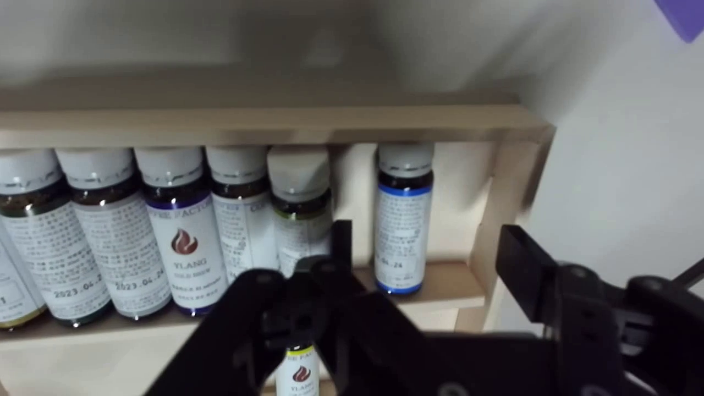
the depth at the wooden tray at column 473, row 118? 15.1 cm
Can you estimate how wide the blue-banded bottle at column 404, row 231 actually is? 2.3 cm
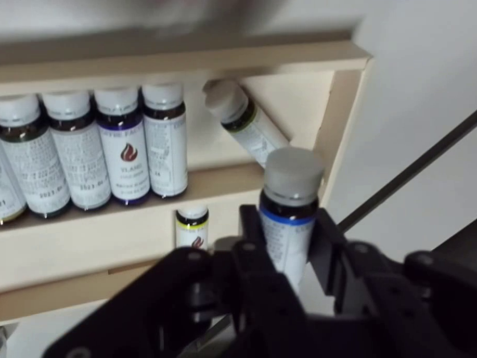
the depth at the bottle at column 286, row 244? 15.9 cm
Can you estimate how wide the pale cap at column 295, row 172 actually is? 2.2 cm
